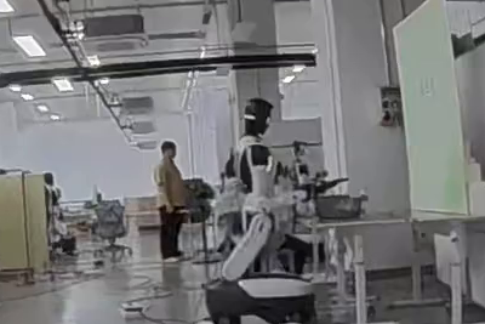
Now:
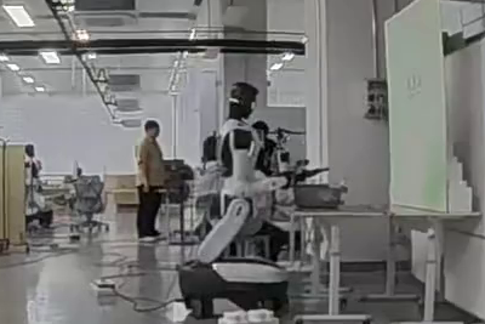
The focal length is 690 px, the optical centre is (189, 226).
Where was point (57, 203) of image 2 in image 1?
[79, 229]
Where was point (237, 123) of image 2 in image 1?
[253, 139]
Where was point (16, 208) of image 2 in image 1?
[39, 236]
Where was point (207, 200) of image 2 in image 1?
[229, 217]
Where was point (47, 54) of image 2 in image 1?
[60, 81]
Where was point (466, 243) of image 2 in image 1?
out of view
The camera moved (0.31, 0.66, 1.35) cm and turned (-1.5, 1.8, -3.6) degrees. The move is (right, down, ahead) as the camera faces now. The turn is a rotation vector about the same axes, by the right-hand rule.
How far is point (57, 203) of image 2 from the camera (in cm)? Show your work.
Same point in image 1: (79, 229)
Lens distortion: small
With the camera's turn undone = (79, 229) rotated by (1.5, -1.8, 3.6) degrees = (57, 203)
Parallax in x = 57 - 57 = 0 px, too small to triangulate
Estimated depth: about 751.6 cm
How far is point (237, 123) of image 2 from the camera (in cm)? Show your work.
Same point in image 1: (253, 139)
Lens distortion: small
With the camera's turn undone = (253, 139) rotated by (1.5, -1.8, 3.6) degrees = (237, 124)
Parallax in y = 124 - 123 = 1 px, too small to triangulate
Estimated depth: about 454.7 cm
